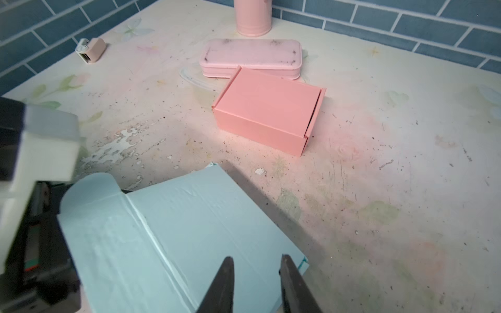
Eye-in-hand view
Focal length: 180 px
The pink box located at [265, 108] is the target; the vertical direction the small beige gadget located at [91, 49] needs to travel in the image is down.
In the photo, the pink box located at [265, 108] appears, relative to the small beige gadget located at [91, 49], more to the right.
The light-blue paper box located at [150, 240] is the target; the vertical direction the small beige gadget located at [91, 49] needs to travel in the image is down.
Relative to the pink box located at [265, 108], the light-blue paper box located at [150, 240] is on the left in the image.
Vertical direction in the photo, the light-blue paper box located at [150, 240] to the pink pencil case located at [270, 55]: up.
From the camera's view, relative to the pink pencil case located at [270, 55], the light-blue paper box located at [150, 240] is on the left.
